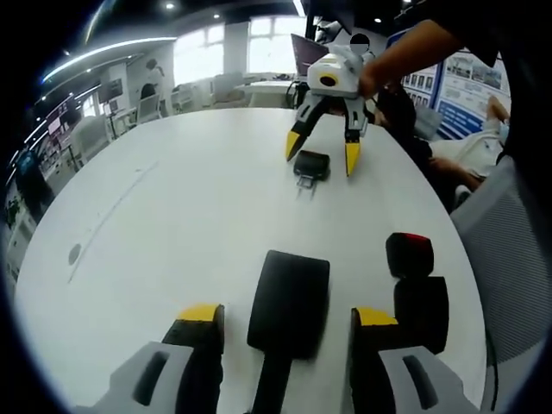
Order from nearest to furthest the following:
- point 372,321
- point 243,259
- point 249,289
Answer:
point 372,321 → point 249,289 → point 243,259

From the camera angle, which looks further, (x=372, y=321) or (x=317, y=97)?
(x=317, y=97)

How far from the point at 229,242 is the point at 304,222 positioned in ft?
0.272

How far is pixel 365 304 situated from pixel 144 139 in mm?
729

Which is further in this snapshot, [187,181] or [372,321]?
[187,181]

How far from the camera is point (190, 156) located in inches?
12.38

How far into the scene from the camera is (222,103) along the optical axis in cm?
238.7

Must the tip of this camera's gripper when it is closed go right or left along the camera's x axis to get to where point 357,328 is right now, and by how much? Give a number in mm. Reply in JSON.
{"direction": "right", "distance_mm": 37}

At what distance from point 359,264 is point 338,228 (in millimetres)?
48

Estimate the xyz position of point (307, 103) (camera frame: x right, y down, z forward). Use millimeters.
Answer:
(36, -196, 252)

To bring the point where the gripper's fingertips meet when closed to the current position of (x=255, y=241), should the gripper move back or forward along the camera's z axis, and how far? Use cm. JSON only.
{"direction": "forward", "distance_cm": 6.6}

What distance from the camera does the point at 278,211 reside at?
0.212 m

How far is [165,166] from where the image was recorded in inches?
11.36

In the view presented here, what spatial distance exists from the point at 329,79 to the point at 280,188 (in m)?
0.179

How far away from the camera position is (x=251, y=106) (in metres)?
1.804

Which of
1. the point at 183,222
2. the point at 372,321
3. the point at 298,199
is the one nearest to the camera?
the point at 372,321

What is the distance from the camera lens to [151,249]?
0.535 feet

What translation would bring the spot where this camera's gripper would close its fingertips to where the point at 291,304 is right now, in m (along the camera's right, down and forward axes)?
(0.001, -0.005, -0.002)

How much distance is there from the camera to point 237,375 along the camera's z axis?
9.5 cm

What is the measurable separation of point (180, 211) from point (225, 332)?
6.22 inches

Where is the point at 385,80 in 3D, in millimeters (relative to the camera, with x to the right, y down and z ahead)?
(191, -271, 228)

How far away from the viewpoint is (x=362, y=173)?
28.9 cm

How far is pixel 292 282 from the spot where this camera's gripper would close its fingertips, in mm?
19

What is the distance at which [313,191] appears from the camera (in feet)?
0.803

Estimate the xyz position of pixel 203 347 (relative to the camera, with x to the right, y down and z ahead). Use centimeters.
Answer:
(-3.7, 5.6, 6.4)

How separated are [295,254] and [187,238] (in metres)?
0.117

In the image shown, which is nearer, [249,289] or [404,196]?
[249,289]
